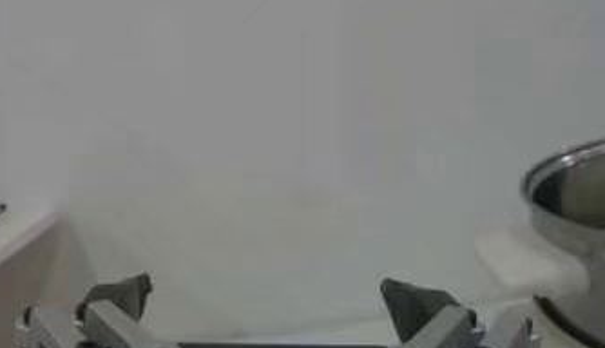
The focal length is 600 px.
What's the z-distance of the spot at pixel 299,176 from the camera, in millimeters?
Around 717 mm

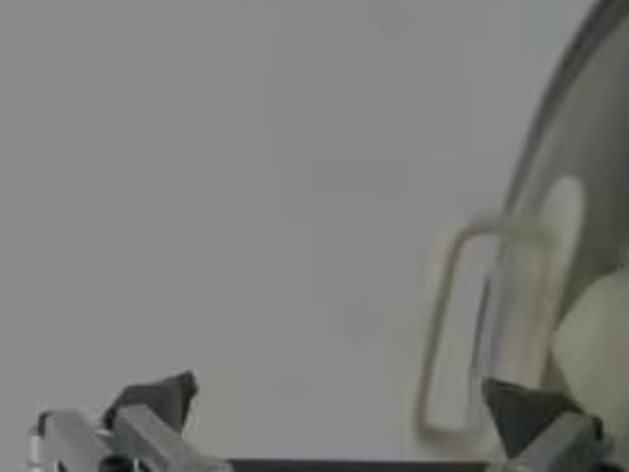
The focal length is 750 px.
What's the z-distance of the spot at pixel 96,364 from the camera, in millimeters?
Around 583 mm

